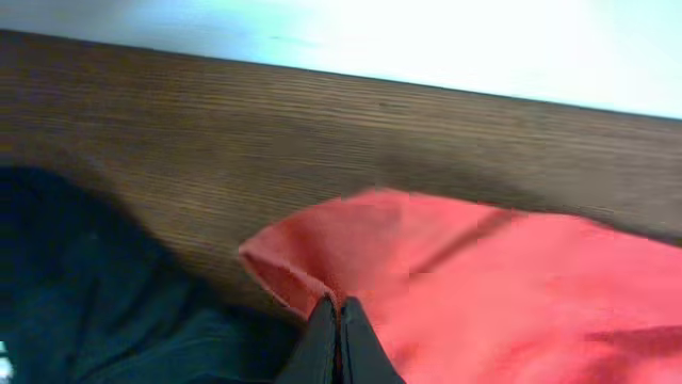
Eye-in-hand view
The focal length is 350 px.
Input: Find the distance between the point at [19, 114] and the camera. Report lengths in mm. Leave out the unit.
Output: 207
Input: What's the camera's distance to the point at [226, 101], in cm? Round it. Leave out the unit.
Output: 21
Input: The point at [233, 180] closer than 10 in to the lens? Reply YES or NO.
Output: YES
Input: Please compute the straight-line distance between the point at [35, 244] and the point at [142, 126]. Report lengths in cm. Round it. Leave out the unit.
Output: 8
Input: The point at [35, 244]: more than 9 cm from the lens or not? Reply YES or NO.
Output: YES
